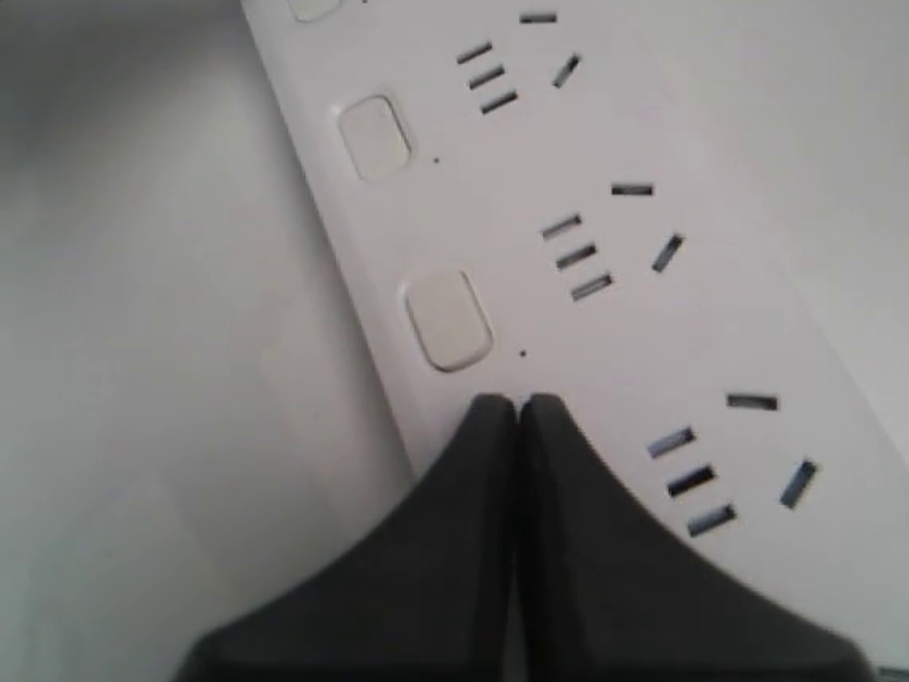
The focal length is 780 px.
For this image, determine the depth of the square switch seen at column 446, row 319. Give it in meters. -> 0.135 meters
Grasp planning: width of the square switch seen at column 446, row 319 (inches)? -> 0.5 inches
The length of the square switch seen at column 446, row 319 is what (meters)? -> 0.018 meters
